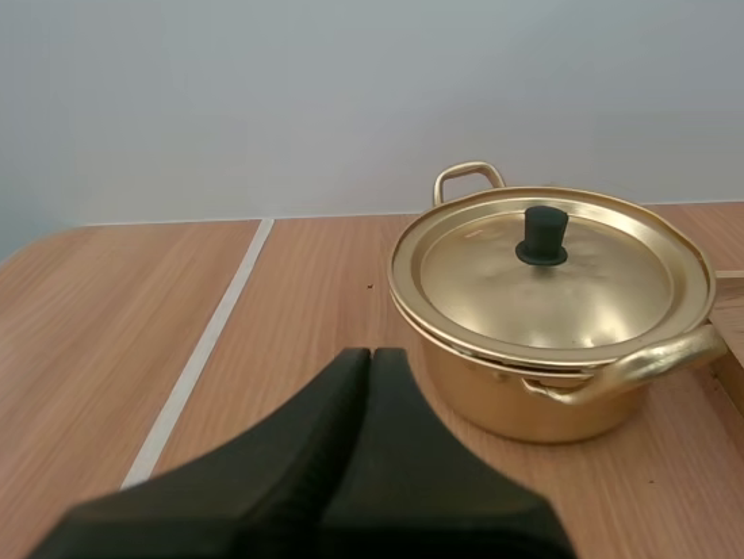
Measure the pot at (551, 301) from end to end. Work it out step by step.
Actual size ≈ 16.0 cm
Endpoints: (389, 271), (714, 358)
Apparent size = √((714 − 389)² + (358 − 271)²) = 336 px
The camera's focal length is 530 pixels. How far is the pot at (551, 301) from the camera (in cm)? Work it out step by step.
Depth = focal length × actual size / apparent size = 530 × 16.0 / 336 = 25.2 cm
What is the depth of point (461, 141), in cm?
46.7
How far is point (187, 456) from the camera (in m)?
0.276
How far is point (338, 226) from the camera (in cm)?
48.9
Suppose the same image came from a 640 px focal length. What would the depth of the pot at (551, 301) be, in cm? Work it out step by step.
Depth = focal length × actual size / apparent size = 640 × 16.0 / 336 = 30.5 cm
